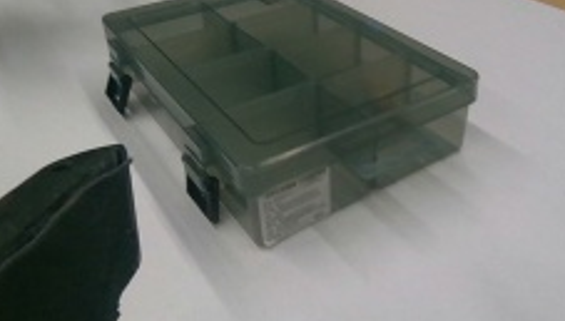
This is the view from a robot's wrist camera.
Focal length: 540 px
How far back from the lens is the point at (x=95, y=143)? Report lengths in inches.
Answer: Around 12.6 inches.
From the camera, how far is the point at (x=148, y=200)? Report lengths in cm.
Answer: Roughly 27.7 centimetres from the viewpoint.
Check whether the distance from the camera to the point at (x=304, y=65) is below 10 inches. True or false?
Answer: false
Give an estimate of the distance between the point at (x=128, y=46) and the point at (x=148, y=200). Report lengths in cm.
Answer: About 9.6 centimetres, straight-line.
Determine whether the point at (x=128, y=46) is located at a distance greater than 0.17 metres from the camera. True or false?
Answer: true
